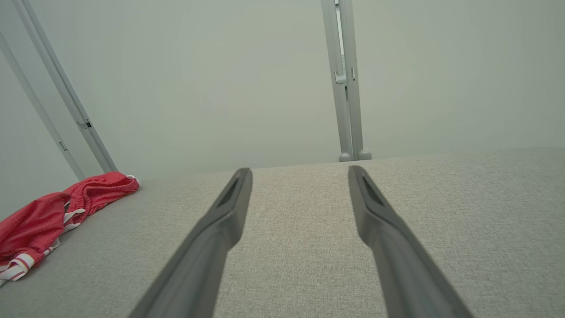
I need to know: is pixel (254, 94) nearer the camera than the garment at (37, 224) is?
no
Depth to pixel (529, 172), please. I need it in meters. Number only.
0.330
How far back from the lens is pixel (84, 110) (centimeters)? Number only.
96.7
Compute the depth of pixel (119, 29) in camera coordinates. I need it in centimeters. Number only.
78.3
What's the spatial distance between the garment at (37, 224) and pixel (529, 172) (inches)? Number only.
31.5
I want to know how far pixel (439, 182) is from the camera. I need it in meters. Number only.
0.352
